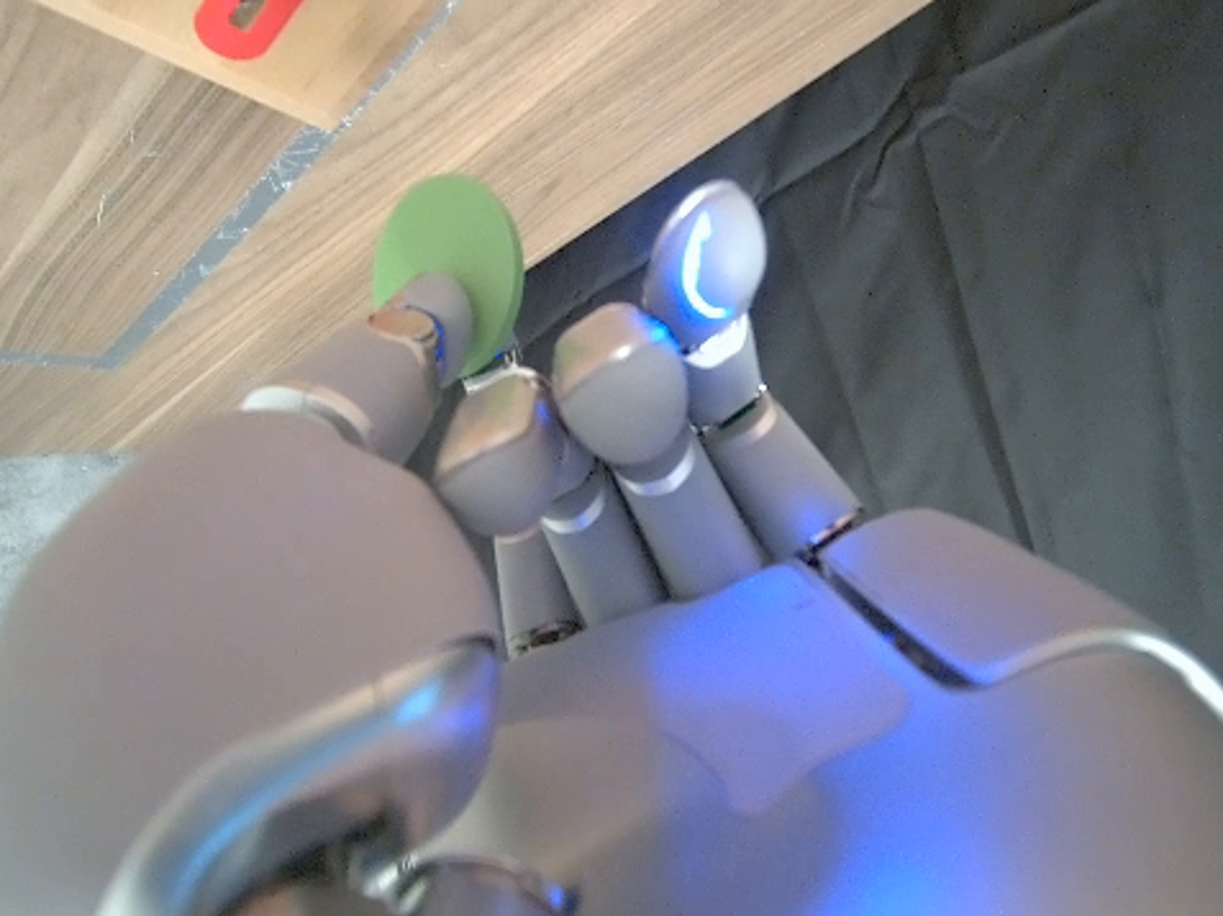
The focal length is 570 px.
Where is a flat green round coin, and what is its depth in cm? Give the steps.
Location: (447, 247)
Edge pixels: (395, 209), (514, 329)
Apparent size = sqrt((514 - 395)^2 + (329 - 209)^2) = 169 px
True size: about 3.4 cm
Depth = focal length * true size / apparent size = 570 * 3.4 / 169 = 11.5 cm
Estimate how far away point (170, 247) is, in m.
0.37
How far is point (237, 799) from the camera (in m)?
0.04
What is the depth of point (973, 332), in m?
0.46
